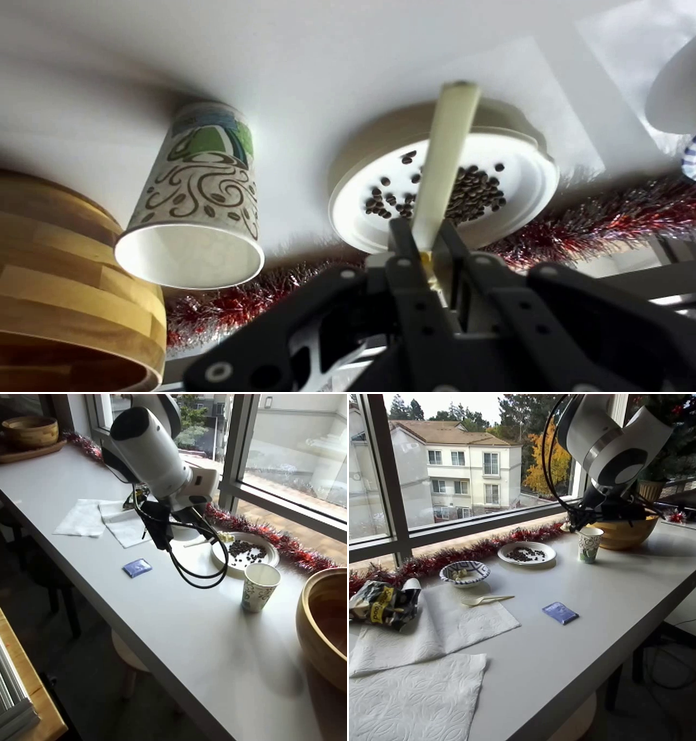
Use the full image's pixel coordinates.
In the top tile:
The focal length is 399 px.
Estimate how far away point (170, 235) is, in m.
0.28
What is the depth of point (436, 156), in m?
0.13
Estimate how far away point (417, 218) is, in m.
0.15
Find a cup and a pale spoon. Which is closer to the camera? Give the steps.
Cup: at (195, 190), depth ≈ 23.3 cm
Pale spoon: at (444, 157), depth ≈ 13.4 cm
Compare the depths: 13.4 < 23.3
Closer: pale spoon
